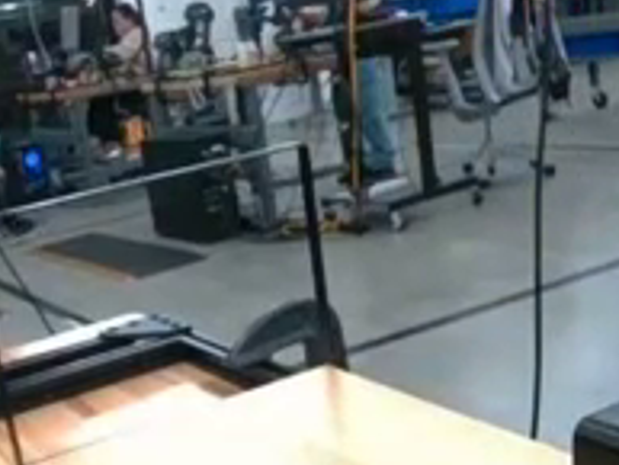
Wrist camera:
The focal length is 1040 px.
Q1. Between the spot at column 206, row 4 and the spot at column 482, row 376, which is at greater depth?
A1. spot at column 206, row 4

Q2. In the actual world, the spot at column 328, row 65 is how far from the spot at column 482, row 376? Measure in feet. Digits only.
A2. 6.4

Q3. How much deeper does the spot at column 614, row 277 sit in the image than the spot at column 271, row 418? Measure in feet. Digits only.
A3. 10.2

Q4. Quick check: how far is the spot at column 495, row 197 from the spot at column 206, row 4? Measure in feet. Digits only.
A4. 5.3

